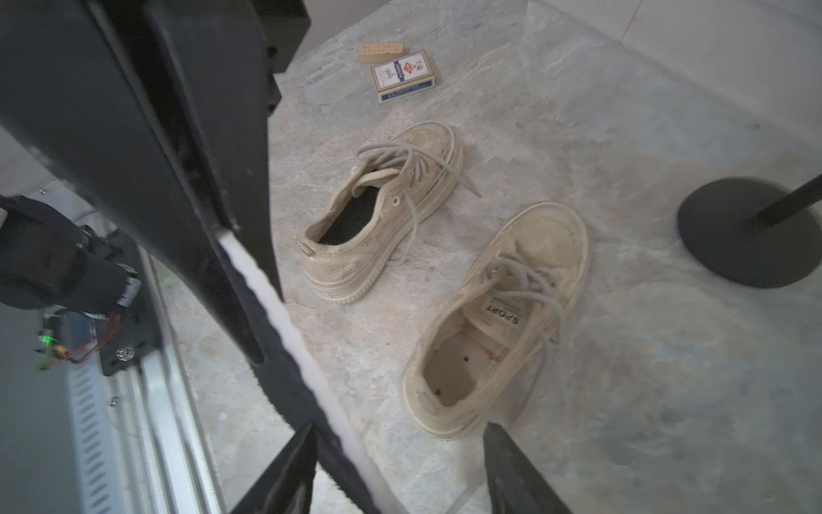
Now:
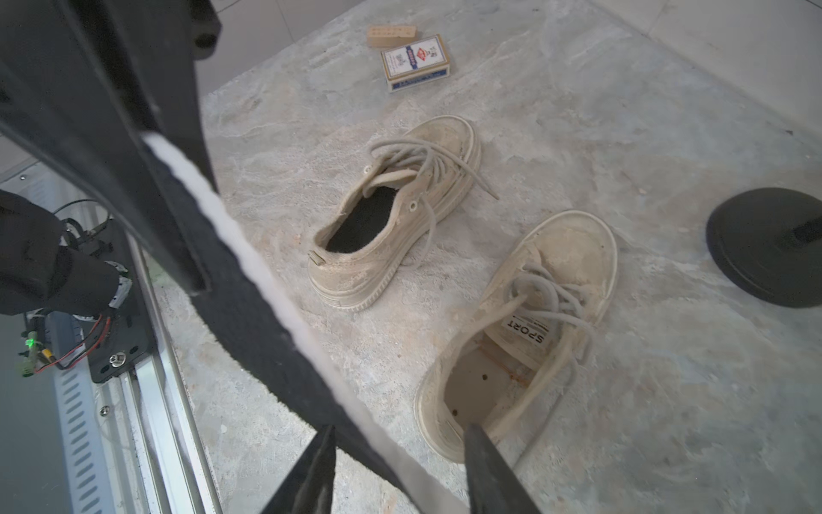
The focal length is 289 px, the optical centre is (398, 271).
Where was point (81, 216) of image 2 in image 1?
[96, 225]
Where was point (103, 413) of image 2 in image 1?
[112, 403]
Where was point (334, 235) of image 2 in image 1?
[326, 233]
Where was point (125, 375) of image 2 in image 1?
[132, 369]
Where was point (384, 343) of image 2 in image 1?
[374, 332]
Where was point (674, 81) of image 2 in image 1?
[645, 83]
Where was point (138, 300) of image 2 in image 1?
[146, 299]
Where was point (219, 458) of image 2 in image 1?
[219, 444]
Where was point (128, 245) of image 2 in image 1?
[137, 250]
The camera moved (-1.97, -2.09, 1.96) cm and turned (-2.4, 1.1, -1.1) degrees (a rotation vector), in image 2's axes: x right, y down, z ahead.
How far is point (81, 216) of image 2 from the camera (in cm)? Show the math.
Same point in image 1: (96, 225)
Lens distortion: small
Corrected for the turn = (96, 225) rotated by (2.4, -1.1, 1.1) degrees = (83, 205)
Shift in y = 205 - 216 = -11 px
Pixels from centre = 205 - 271 = -66 px
Depth = (focal length * move down - pixels from centre * move ahead) / shift = (289 * (-2.09) - (-66) * 1.96) / (-11) = (-604.01 - (-129.36)) / (-11) = -474.65 / (-11) = 43.1 cm
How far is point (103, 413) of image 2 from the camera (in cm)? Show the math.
Same point in image 1: (112, 403)
Lens distortion: small, but non-square pixels can throw off triangulation
Depth by eye ~ 30.9 cm
